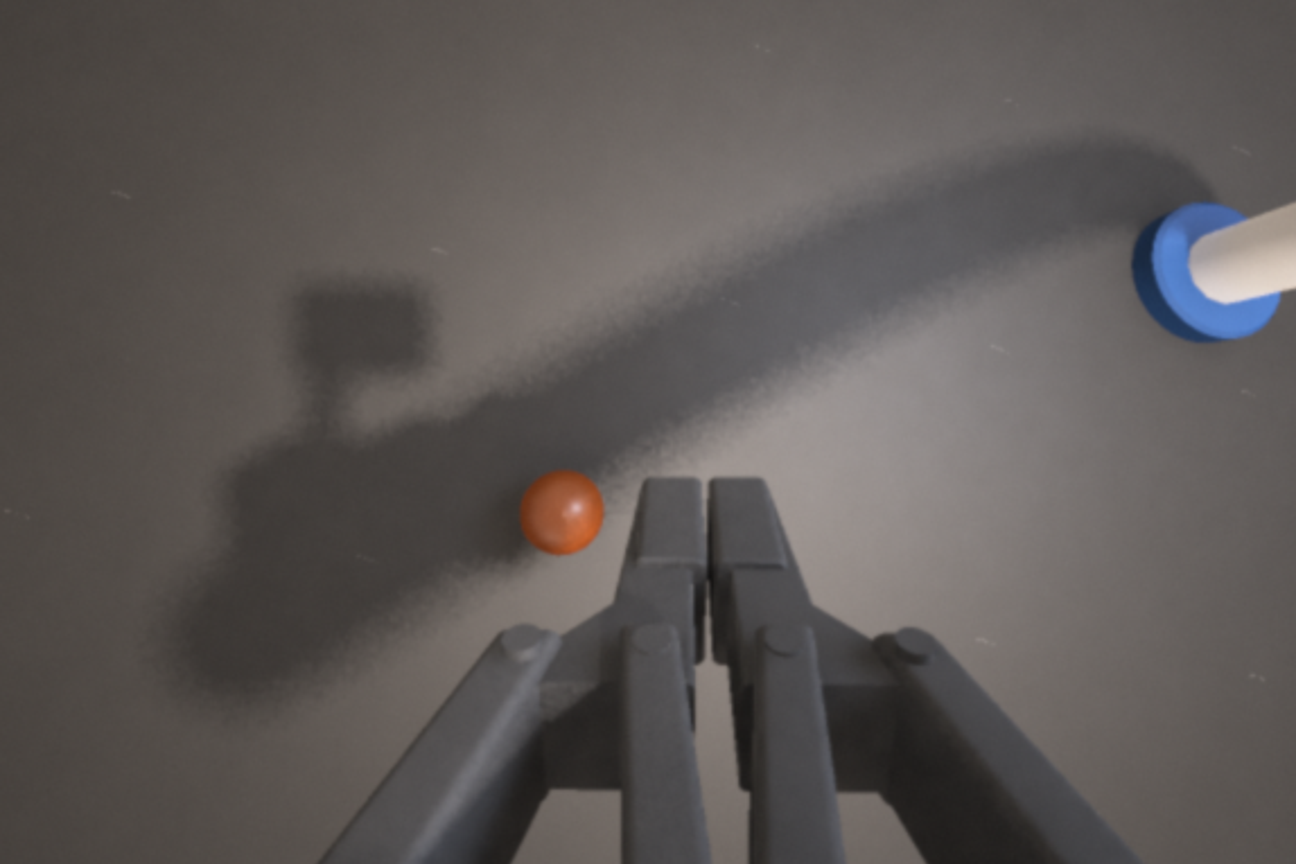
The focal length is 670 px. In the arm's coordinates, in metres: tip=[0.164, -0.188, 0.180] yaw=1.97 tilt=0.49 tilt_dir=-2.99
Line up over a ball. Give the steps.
Ball: pixel (561, 513)
Where the gripper would land: (628, 484)
Error right in the image ≈ -0.035 m
Error up in the image ≈ -0.013 m
Image right, in the arm's axes = (cos(yaw), sin(yaw)) = (cos(1.97), sin(1.97)) = (-0.389, 0.921)
Image up, in the arm's axes = (-sin(yaw), cos(yaw)) = (-0.921, -0.389)
Move = error right × image right + error up × image up = -0.035 × (-0.389, 0.921) + (-0.013) × (-0.921, -0.389) = (0.026, -0.027) m
Goal = tip + move = (0.164, -0.188) + (0.026, -0.027) = (0.190, -0.215) m
Length of the move = √(0.026² + (-0.027)²) = 0.037 m
Lined up before the move (within 0.02 m)? 0.037 ≥ 0.02, so no
